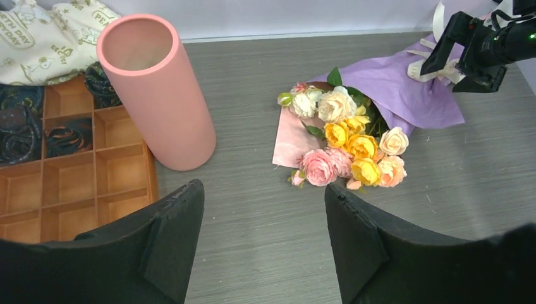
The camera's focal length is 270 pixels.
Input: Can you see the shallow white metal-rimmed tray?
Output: No
Input: Find an orange compartment tray and give the pixel.
Output: <120, 171>
Input: Locate the vase and estimate the distance from the camera (cm).
Output: <161, 95>, 32 cm
